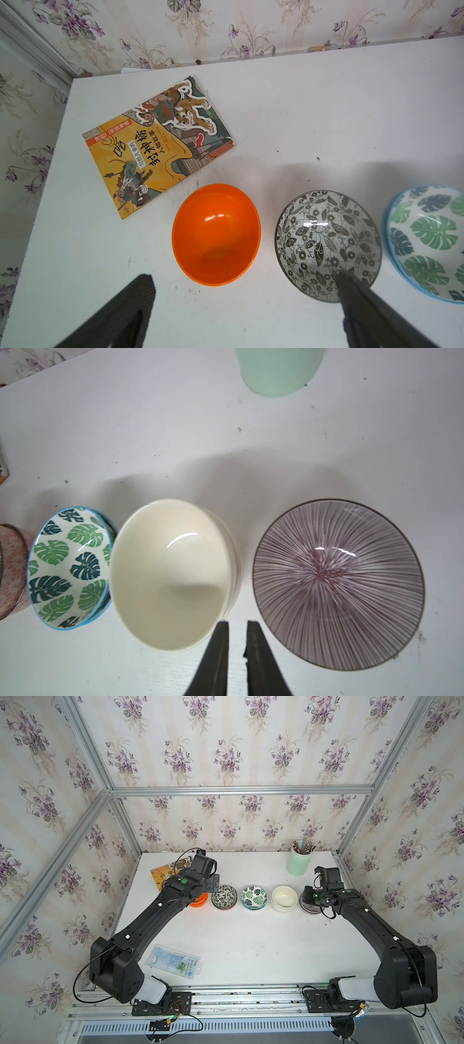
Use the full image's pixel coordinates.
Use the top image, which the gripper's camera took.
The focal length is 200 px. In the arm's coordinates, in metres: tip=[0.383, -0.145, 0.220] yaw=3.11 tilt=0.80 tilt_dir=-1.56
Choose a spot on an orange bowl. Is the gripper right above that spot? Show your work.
Orange bowl: at (216, 233)
Spot straight below the gripper: (250, 260)
Error right in the image ~ -0.051 m
Error up in the image ~ 0.029 m
Image right, in the arm's axes = (cos(yaw), sin(yaw)) = (cos(3.11), sin(3.11)) = (-1.000, 0.032)
Image up, in the arm's axes = (-sin(yaw), cos(yaw)) = (-0.032, -1.000)
Move = error right * image right + error up * image up = -0.051 * (-1.000, 0.032) + 0.029 * (-0.032, -1.000) = (0.050, -0.031) m
New position = tip + move = (0.383, -0.145) + (0.050, -0.031) = (0.433, -0.176) m
Length of the move = sqrt(0.050**2 + (-0.031)**2) = 0.059 m
Lined up (within 0.02 m)? 0.059 >= 0.02, so no
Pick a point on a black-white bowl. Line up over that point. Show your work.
Black-white bowl: at (327, 244)
Spot straight below the gripper: (250, 260)
Error right in the image ~ 0.105 m
Error up in the image ~ 0.015 m
Image right, in the arm's axes = (cos(yaw), sin(yaw)) = (cos(3.11), sin(3.11)) = (-1.000, 0.032)
Image up, in the arm's axes = (-sin(yaw), cos(yaw)) = (-0.032, -1.000)
Move = error right * image right + error up * image up = 0.105 * (-1.000, 0.032) + 0.015 * (-0.032, -1.000) = (-0.105, -0.012) m
New position = tip + move = (0.383, -0.145) + (-0.105, -0.012) = (0.278, -0.157) m
Length of the move = sqrt((-0.105)**2 + (-0.012)**2) = 0.106 m
Already lined up (within 0.02 m)? 0.106 >= 0.02, so no
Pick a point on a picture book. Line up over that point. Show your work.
Picture book: at (157, 144)
Spot straight below the gripper: (250, 260)
Error right in the image ~ -0.173 m
Error up in the image ~ 0.180 m
Image right, in the arm's axes = (cos(yaw), sin(yaw)) = (cos(3.11), sin(3.11)) = (-1.000, 0.032)
Image up, in the arm's axes = (-sin(yaw), cos(yaw)) = (-0.032, -1.000)
Move = error right * image right + error up * image up = -0.173 * (-1.000, 0.032) + 0.180 * (-0.032, -1.000) = (0.167, -0.186) m
New position = tip + move = (0.383, -0.145) + (0.167, -0.186) = (0.550, -0.331) m
Length of the move = sqrt(0.167**2 + (-0.186)**2) = 0.250 m
Already lined up (within 0.02 m)? 0.250 >= 0.02, so no
